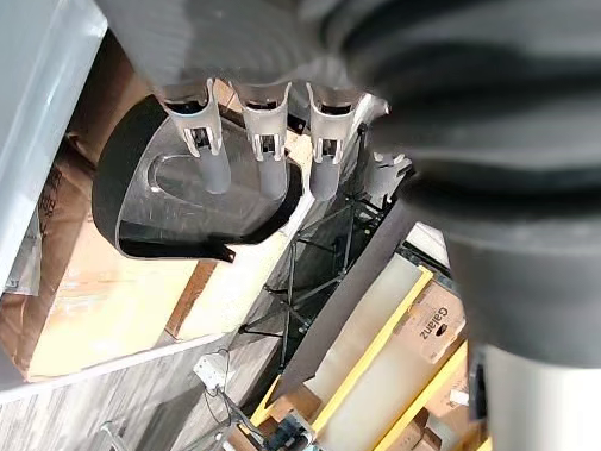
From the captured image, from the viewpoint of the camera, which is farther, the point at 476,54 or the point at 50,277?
the point at 50,277

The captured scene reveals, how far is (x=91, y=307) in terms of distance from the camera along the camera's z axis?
389mm

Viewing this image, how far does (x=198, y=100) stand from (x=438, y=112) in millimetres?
97

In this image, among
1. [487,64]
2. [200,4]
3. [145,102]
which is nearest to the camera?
[487,64]

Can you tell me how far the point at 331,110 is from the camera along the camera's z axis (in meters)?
0.136

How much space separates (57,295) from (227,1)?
1.210 feet

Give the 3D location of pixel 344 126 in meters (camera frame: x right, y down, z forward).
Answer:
(0.018, -0.039, 0.148)

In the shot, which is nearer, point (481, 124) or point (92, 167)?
point (481, 124)

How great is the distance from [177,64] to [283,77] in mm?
30

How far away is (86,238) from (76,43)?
0.162 m

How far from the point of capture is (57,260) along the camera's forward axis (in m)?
0.336

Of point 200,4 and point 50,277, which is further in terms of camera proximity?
point 50,277

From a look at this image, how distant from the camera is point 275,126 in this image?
165 millimetres

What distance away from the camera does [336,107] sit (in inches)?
5.25

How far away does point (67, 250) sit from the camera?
0.333 m

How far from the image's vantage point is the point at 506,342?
2.31 inches

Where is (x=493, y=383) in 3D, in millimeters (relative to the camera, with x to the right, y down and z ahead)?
(37, 30, 66)

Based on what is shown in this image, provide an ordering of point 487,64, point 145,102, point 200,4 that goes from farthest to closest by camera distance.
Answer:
1. point 145,102
2. point 200,4
3. point 487,64

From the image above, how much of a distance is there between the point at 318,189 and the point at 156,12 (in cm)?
12.4

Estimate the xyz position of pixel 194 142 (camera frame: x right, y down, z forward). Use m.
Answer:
(-0.044, -0.034, 0.153)

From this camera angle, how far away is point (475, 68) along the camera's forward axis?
5.2 cm

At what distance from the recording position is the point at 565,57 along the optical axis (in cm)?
4.6

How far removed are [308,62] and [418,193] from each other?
47 millimetres
